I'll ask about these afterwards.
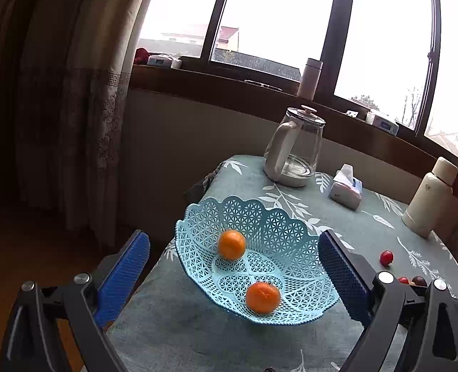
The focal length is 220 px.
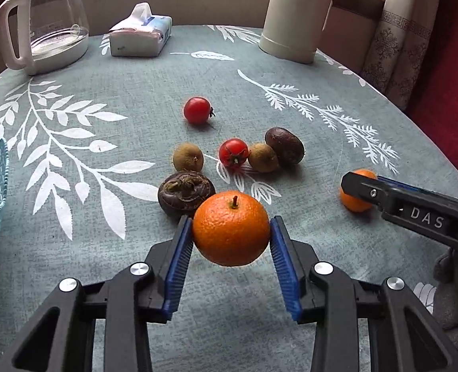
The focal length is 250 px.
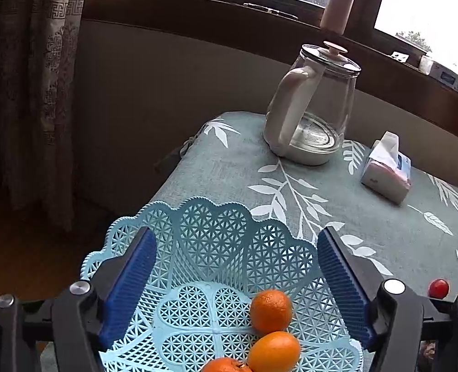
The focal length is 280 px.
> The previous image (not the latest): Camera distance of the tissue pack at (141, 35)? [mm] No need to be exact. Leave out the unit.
330
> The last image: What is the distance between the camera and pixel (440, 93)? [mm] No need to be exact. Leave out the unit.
562
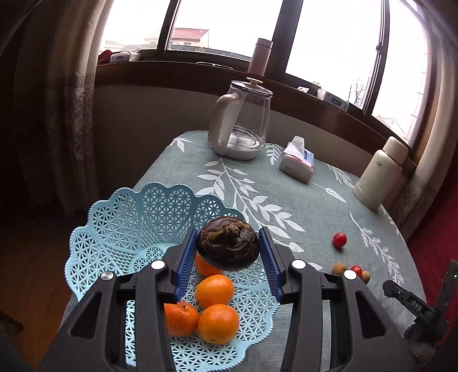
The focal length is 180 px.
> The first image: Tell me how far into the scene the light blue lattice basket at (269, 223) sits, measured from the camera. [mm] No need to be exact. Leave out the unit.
345
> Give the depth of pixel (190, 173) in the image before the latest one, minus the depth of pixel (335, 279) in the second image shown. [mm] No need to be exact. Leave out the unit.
294
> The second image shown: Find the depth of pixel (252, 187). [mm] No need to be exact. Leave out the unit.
211
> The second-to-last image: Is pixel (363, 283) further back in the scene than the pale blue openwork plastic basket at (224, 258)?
No.
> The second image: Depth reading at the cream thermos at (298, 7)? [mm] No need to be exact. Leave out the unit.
352
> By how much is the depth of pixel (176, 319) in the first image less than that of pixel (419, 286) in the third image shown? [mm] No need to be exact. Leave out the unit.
106
